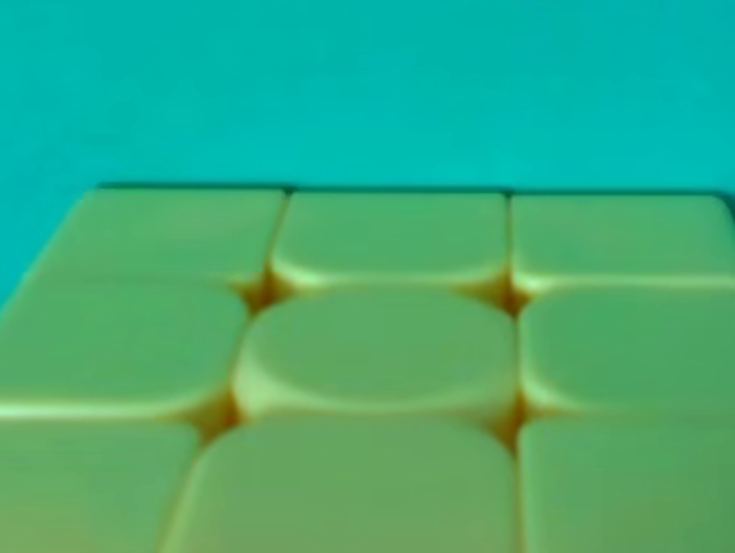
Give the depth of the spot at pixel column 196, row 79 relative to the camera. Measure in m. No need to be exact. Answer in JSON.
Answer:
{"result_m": 0.12}
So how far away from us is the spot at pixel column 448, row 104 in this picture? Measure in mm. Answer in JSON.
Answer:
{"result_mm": 114}
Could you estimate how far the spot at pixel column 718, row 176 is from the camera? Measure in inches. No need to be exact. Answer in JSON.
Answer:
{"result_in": 5}
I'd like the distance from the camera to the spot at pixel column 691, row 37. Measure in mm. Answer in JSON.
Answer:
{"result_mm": 109}
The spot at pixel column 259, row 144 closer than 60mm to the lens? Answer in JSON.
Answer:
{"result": false}
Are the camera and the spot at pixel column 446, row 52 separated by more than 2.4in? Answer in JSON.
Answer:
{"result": true}
